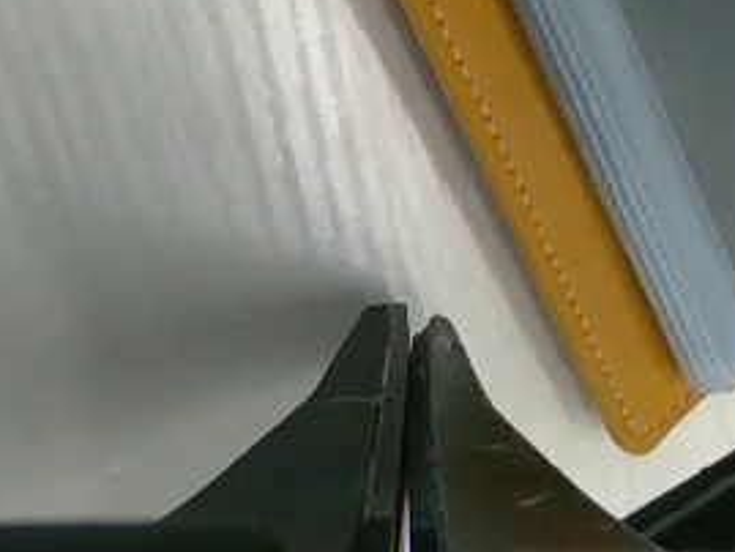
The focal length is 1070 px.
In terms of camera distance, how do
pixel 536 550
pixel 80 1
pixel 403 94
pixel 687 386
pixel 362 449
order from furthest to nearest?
pixel 687 386 → pixel 403 94 → pixel 80 1 → pixel 362 449 → pixel 536 550

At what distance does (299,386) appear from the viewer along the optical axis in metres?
0.149

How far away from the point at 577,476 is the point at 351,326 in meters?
0.052

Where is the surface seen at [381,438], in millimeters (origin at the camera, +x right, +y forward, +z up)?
(1, 99, -15)

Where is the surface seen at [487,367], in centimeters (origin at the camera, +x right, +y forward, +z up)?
(1.8, 16.2, -1.4)

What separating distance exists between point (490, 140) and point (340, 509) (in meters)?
0.073

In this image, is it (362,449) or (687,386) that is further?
(687,386)

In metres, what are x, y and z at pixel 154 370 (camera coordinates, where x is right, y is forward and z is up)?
(-0.027, 0.140, -0.012)

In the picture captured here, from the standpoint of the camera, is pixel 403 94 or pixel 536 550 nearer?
pixel 536 550

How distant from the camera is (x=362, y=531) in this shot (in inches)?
3.05

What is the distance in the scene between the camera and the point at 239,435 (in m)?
0.147

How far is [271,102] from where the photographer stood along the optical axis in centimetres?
13.6

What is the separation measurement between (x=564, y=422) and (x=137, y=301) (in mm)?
73

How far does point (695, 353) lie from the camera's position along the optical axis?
163mm

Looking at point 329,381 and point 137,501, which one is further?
point 137,501

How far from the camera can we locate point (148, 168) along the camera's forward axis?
13.2 centimetres

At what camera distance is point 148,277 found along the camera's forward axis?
0.445 ft

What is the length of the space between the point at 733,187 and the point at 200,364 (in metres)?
0.082

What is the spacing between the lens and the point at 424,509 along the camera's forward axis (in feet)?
0.274

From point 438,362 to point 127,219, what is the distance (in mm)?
43

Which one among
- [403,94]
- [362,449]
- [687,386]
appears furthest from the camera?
[687,386]

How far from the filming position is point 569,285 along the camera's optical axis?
0.504 feet

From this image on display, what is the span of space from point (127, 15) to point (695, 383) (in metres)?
0.101
